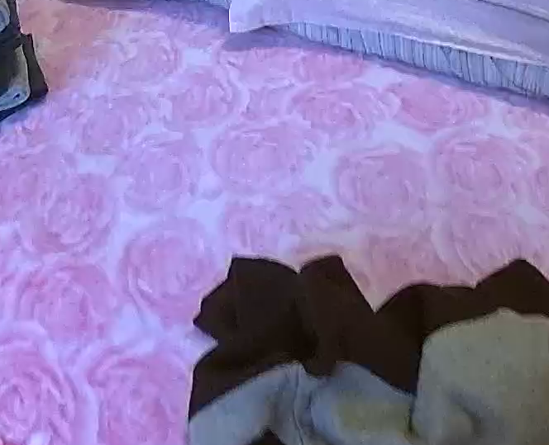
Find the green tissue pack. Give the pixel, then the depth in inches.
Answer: green tissue pack not visible
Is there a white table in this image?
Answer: nope
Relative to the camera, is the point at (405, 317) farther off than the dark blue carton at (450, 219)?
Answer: dark blue carton not visible
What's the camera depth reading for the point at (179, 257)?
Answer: roughly 23.5 inches
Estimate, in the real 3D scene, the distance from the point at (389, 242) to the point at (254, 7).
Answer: roughly 16.6 inches
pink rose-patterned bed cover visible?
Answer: yep
